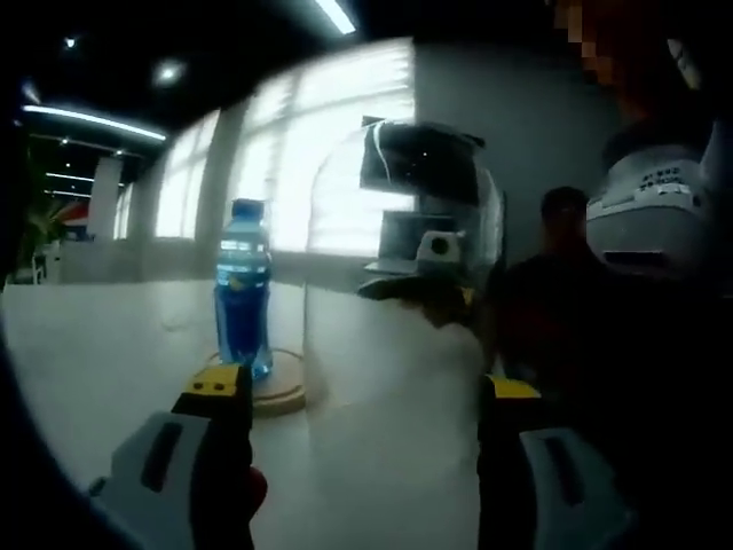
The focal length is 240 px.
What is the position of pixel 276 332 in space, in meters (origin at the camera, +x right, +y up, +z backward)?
(-0.203, -0.140, -0.473)

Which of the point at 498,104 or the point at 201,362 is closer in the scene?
the point at 201,362

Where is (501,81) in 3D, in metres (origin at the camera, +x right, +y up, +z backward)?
(0.839, 1.207, -1.070)

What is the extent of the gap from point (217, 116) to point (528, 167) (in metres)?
3.671

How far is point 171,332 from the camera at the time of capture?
0.348 meters

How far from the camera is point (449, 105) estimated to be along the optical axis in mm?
1233

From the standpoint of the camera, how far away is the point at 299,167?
67.51 inches

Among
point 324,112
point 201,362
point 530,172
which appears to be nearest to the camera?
point 201,362

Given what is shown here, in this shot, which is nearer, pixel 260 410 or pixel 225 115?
pixel 260 410

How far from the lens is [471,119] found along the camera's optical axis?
1178 mm

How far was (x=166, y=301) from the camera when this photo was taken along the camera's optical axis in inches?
21.17

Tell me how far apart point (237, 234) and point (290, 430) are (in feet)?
0.681

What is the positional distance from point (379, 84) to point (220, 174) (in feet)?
6.381

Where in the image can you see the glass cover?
(396, 345)

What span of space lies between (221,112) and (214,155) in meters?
0.745

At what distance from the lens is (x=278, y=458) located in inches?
5.76

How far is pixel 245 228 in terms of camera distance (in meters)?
0.231

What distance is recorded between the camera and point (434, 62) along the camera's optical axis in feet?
4.125
